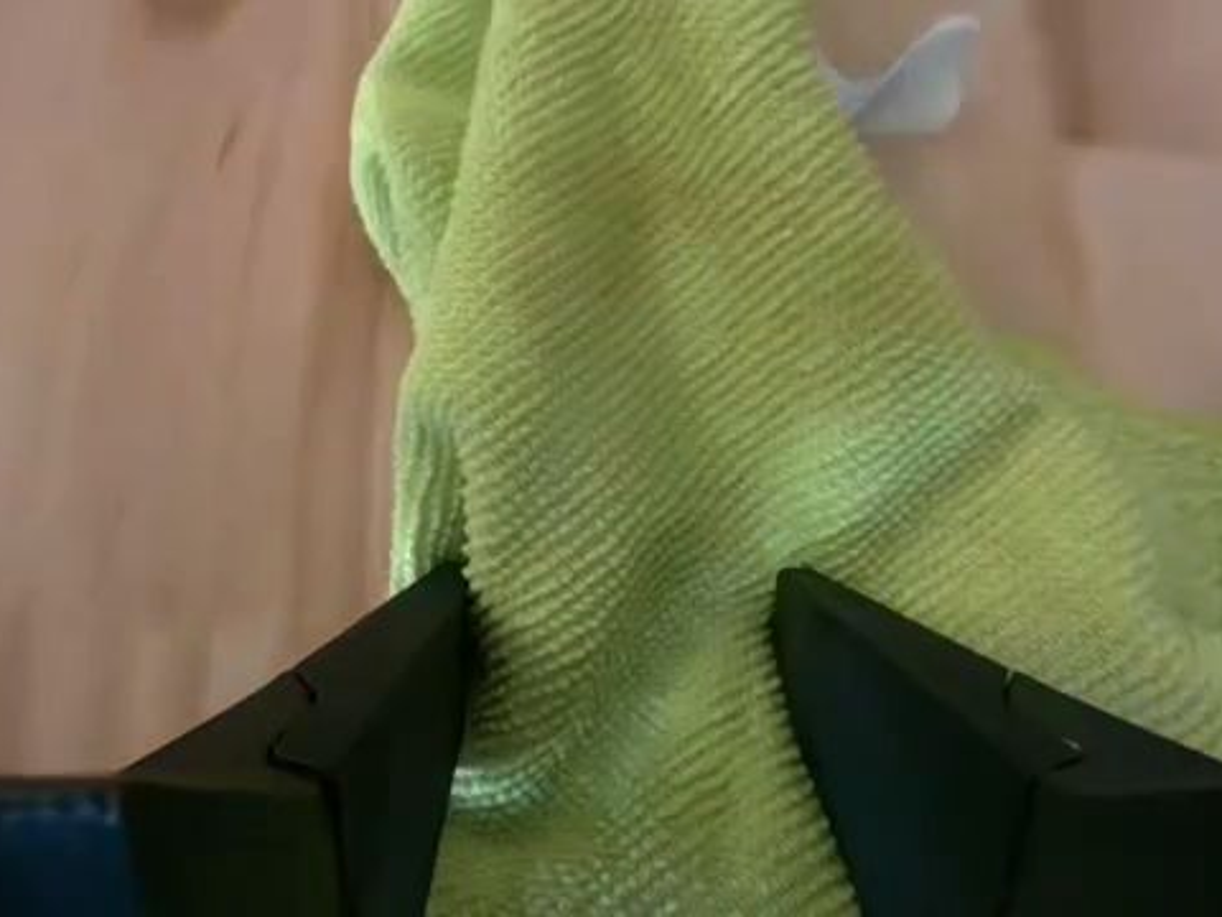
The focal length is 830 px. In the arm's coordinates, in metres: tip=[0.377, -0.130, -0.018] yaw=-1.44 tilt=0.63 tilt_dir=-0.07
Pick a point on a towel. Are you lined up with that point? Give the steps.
Towel: at (719, 403)
Going straight down, the gripper lands at: (634, 610)
Offset right in the picture ≈ 0.009 m
Offset up in the picture ≈ 0.025 m
Picture right, in the arm's axes = (cos(yaw), sin(yaw)) = (cos(-1.44), sin(-1.44)) = (0.130, -0.991)
Picture up, in the arm's axes = (-sin(yaw), cos(yaw)) = (0.991, 0.130)
Move = offset right × picture right + offset up × picture up = 0.009 × (0.130, -0.991) + 0.025 × (0.991, 0.130) = (0.026, -0.006) m
Goal = tip + move = (0.377, -0.130) + (0.026, -0.006) = (0.403, -0.136) m
Distance to move = √(0.026² + (-0.006)²) = 0.027 m
Lined up (within 0.02 m)? 0.027 ≥ 0.02, so no
